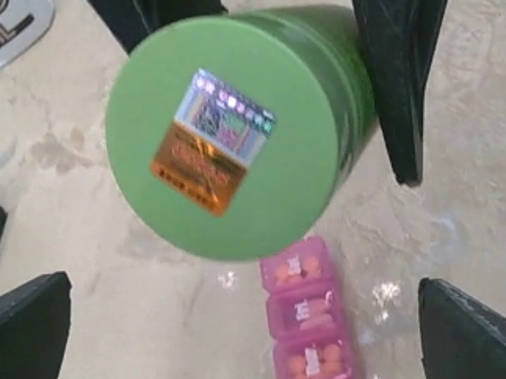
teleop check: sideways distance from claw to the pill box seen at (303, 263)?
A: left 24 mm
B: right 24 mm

B

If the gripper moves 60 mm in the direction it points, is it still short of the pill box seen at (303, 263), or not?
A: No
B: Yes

B

